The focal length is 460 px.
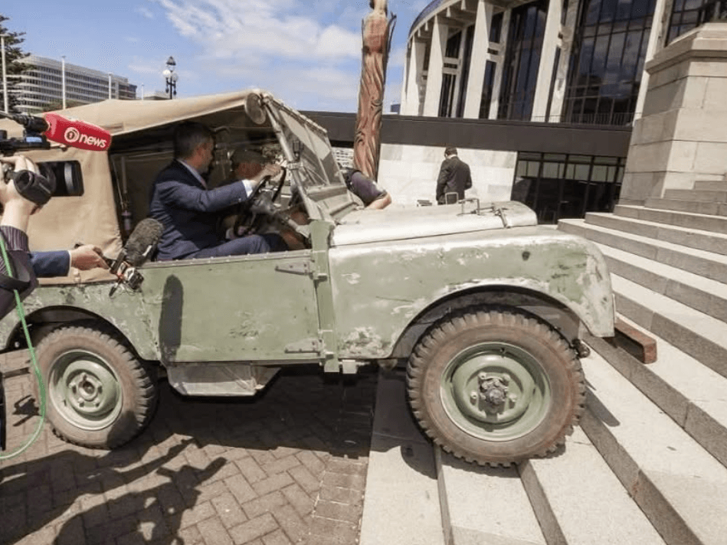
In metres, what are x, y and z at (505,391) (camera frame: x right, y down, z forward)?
(0.77, 0.66, 2.64)

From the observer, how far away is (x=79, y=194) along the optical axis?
1646 mm

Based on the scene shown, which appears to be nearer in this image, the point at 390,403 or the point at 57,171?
the point at 57,171

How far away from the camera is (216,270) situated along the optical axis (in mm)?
2653

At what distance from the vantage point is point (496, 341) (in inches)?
102

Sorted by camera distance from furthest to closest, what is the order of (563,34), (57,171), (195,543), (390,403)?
(563,34) → (390,403) → (195,543) → (57,171)

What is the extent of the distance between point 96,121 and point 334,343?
6.55 ft

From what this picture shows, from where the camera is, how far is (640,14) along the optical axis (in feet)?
78.9

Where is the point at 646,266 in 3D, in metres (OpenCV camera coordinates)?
(3.00, -0.06, 5.25)

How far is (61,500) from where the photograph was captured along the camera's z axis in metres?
2.61

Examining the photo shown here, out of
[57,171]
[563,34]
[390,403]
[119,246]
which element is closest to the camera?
[57,171]

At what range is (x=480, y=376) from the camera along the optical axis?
106 inches

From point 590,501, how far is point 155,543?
89.3 inches

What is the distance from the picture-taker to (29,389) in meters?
3.84

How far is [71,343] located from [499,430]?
2.82 metres

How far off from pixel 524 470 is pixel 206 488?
1.92 metres

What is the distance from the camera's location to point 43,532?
7.77 feet

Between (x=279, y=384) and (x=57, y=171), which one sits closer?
(x=57, y=171)

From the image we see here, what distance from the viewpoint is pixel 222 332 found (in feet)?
8.93

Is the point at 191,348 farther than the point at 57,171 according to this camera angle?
Yes

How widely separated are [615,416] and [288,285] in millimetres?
2123

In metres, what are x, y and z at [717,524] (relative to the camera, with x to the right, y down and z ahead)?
(1.43, 1.03, 2.03)

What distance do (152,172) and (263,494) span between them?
291cm
